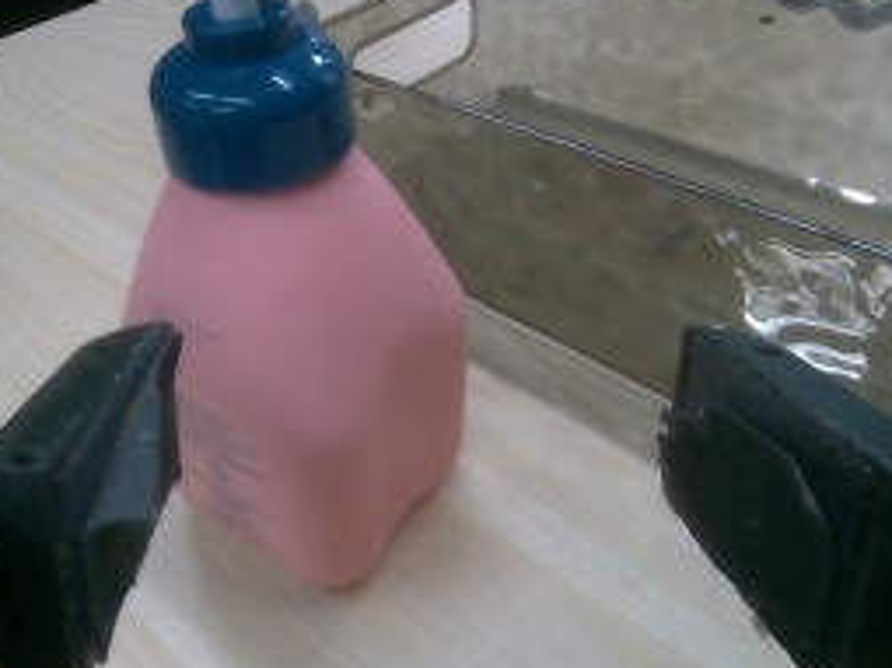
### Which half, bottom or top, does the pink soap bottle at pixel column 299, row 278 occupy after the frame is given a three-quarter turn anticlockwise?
Top

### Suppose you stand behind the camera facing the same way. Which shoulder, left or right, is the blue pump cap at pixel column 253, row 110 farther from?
Right

